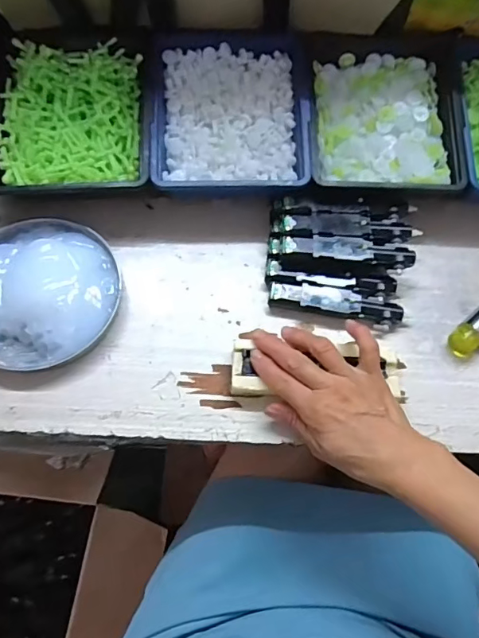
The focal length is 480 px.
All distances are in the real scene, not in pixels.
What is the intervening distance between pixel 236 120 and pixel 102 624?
0.688 meters

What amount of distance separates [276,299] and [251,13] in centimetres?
27.4

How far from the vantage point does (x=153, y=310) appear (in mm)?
435

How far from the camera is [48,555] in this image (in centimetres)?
83.5

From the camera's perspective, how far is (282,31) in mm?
461

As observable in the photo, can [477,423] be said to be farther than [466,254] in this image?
No

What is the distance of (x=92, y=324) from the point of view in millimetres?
409

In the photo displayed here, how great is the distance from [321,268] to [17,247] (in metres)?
0.279

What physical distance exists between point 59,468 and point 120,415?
445mm

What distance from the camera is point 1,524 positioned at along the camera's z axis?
829 millimetres

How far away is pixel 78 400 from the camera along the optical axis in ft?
1.313

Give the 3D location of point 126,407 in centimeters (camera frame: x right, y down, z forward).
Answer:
(-9.5, 7.5, 40.0)

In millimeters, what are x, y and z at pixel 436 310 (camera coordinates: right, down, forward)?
(184, -8, 450)

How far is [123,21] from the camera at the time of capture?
1.452 feet

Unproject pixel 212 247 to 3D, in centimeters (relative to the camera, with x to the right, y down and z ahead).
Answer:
(-2.6, -7.1, 46.7)

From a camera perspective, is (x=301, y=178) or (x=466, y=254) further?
(x=466, y=254)

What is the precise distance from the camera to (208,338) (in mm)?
426

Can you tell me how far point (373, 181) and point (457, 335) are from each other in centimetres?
16.0

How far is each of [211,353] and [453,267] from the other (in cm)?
25.3

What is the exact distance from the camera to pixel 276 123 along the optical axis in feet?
1.501
